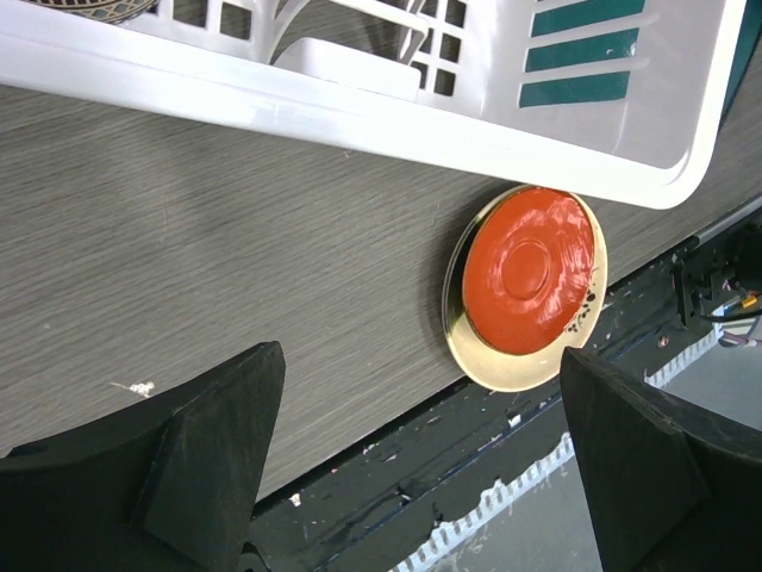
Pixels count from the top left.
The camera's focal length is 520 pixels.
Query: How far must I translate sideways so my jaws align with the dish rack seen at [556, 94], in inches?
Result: 2.9 in right
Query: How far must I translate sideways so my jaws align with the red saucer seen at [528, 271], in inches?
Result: 2.9 in right
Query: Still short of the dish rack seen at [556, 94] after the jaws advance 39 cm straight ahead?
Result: no
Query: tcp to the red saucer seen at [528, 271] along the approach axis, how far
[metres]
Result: 0.162 m
